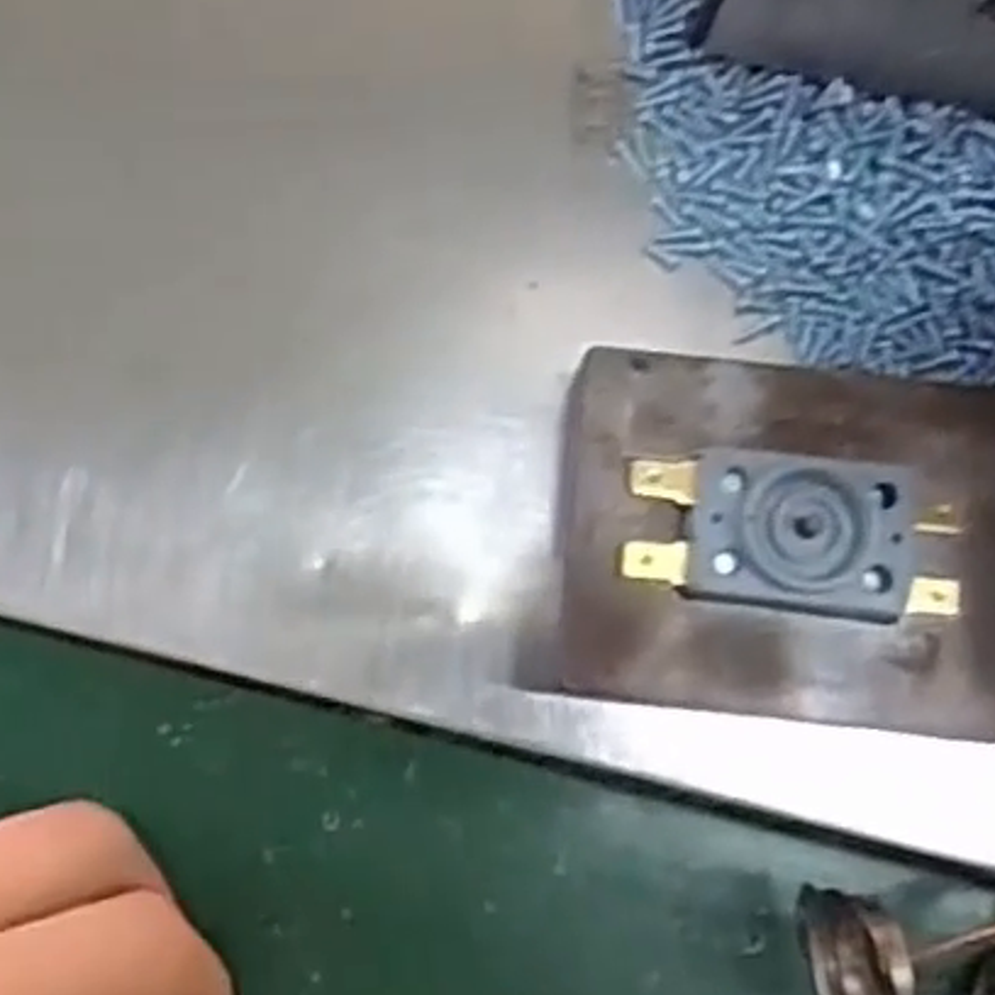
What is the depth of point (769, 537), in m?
0.242
